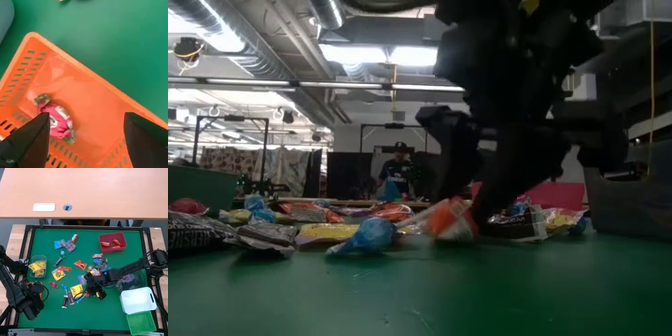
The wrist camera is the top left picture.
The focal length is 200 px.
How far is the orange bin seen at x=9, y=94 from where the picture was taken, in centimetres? 22.5
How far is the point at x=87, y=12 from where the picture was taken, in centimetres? 22.8
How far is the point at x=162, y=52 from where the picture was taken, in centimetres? 22.6
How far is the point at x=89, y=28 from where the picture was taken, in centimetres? 23.1
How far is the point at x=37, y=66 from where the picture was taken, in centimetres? 23.3
